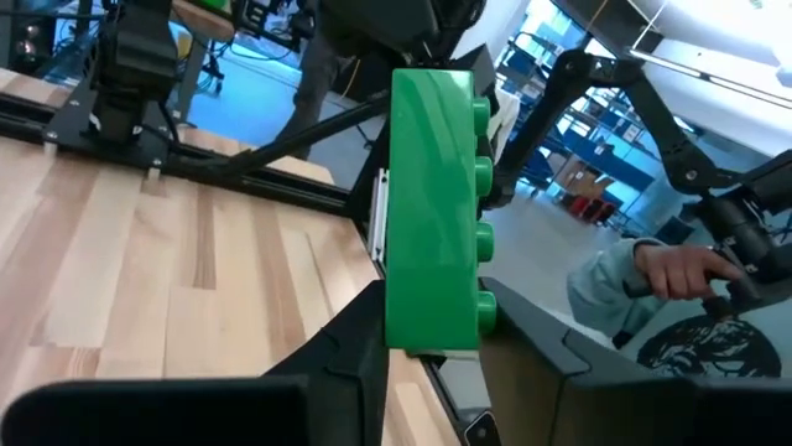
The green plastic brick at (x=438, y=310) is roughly 1.9 cm across.
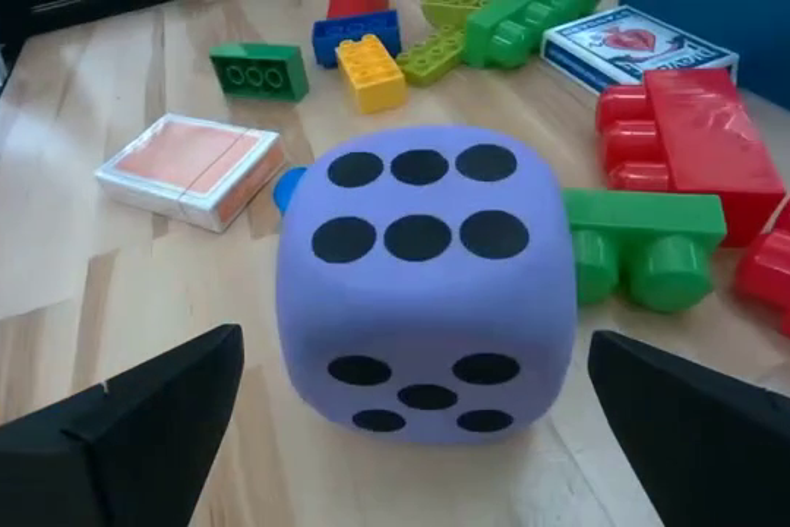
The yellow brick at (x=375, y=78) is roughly 3.2 cm across.
